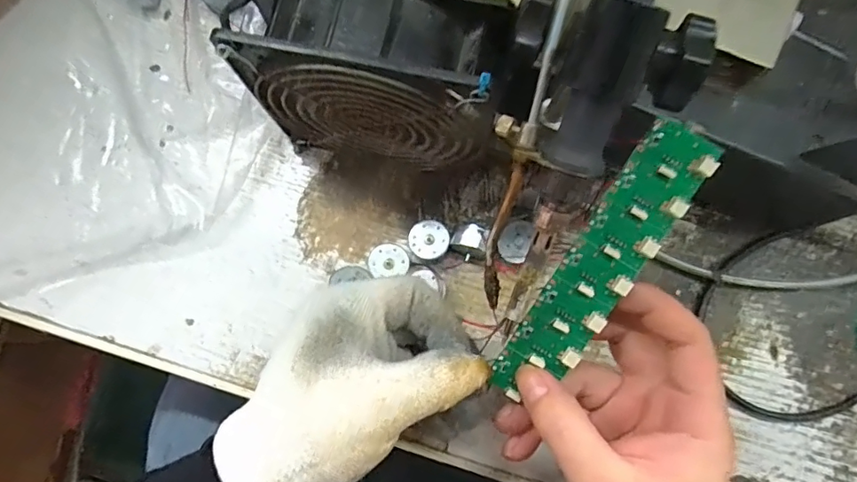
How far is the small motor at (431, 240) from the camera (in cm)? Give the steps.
Endpoints: (407, 240), (450, 240)
Real size ≈ 2.5 cm
Size in the image = 450 - 407 = 43 px
Focal length ≈ 520 px
Depth = focal length · real size / size in the image = 520 · 2.5 / 43 = 30.2 cm
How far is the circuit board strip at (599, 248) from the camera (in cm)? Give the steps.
Endpoints: (695, 131), (507, 395)
Real size ≈ 14.2 cm
Size in the image = √((695 - 507)² + (395 - 131)²) = 324 px
Depth = focal length · real size / size in the image = 520 · 14.2 / 324 = 22.8 cm
